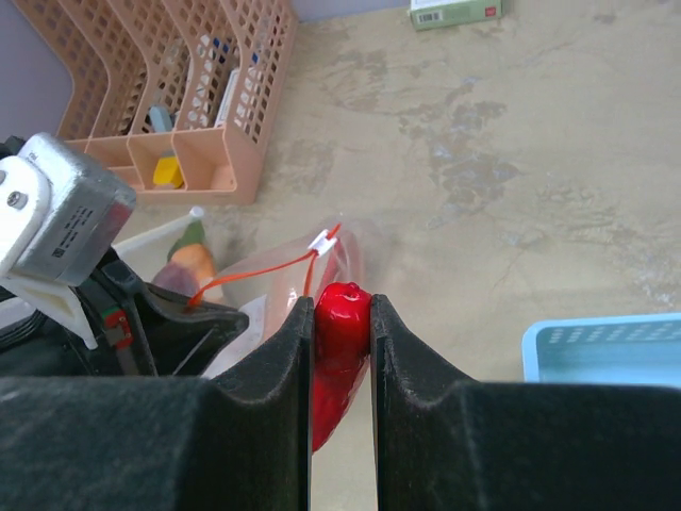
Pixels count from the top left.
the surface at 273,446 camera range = 6cm
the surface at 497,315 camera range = 42cm
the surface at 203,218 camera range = 51cm
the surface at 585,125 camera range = 44cm
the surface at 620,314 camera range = 38cm
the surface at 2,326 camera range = 18cm
